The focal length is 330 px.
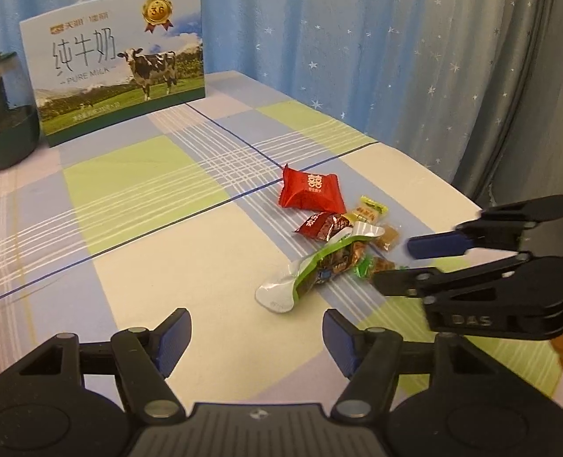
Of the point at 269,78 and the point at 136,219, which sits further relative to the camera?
the point at 269,78

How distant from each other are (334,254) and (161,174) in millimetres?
218

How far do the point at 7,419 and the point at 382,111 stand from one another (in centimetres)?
111.2

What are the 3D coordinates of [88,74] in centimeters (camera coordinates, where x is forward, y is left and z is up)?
(37.3, 27.1, 22.3)

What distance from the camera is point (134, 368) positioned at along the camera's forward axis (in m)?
0.072

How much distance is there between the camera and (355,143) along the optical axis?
16.89 inches

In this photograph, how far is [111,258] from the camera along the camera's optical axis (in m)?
0.257

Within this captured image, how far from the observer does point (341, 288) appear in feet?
0.839

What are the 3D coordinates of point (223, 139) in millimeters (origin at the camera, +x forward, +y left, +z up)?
(412, 74, 116)

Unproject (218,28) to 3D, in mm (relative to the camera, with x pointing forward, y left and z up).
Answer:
(621, 131, 443)

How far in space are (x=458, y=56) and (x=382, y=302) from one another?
3.086ft

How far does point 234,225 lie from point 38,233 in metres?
0.203

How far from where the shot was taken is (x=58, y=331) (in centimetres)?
19.9

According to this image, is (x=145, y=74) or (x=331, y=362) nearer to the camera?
(x=331, y=362)

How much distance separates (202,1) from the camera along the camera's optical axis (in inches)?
21.84

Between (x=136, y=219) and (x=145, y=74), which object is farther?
(x=145, y=74)

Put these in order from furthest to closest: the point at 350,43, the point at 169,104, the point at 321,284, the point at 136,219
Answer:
1. the point at 350,43
2. the point at 169,104
3. the point at 136,219
4. the point at 321,284

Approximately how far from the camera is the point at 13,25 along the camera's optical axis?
42.2cm

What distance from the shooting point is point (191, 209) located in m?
0.309

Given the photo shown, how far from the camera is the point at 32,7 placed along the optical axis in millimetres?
435

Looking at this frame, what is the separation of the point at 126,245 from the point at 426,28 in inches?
39.01

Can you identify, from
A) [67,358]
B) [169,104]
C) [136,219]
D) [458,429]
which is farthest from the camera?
[169,104]

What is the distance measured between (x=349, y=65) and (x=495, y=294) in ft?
2.566
